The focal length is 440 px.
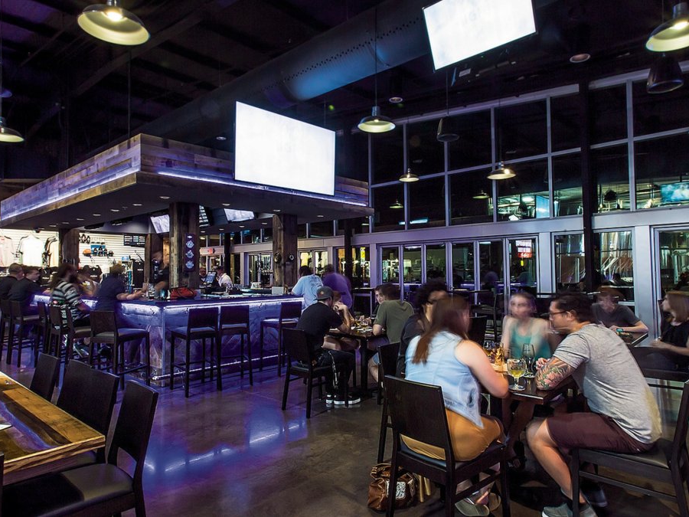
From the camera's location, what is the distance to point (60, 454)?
5.74 feet

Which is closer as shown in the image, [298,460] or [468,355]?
[468,355]

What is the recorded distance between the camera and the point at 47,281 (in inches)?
520

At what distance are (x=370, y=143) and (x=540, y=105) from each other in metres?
4.69

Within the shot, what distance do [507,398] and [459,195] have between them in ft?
27.6

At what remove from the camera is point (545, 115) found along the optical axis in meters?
9.02

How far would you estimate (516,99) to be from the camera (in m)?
9.38

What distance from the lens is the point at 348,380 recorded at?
5.23m

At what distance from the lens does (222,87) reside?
8.01 metres

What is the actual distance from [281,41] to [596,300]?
23.3 feet

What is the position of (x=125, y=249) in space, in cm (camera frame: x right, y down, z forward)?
(-819, -35, 1717)

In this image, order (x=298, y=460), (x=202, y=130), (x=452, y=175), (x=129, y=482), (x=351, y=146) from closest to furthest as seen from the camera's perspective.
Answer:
(x=129, y=482)
(x=298, y=460)
(x=202, y=130)
(x=452, y=175)
(x=351, y=146)

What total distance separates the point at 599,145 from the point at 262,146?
634 centimetres

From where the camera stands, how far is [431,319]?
257 centimetres

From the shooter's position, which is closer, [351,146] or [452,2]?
[452,2]

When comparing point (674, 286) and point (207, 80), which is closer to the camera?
point (674, 286)

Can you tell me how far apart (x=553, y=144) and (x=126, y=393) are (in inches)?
360

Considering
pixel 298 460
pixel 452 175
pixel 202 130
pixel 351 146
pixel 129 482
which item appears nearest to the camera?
pixel 129 482

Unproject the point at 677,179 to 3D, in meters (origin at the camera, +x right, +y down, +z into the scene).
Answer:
(5.94, -1.40, 7.33)

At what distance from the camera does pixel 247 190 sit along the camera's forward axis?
7.49 meters

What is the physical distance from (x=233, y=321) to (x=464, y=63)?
423 centimetres

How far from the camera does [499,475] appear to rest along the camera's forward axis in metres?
2.43

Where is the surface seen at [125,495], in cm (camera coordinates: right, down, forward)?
(-97, 106, 203)
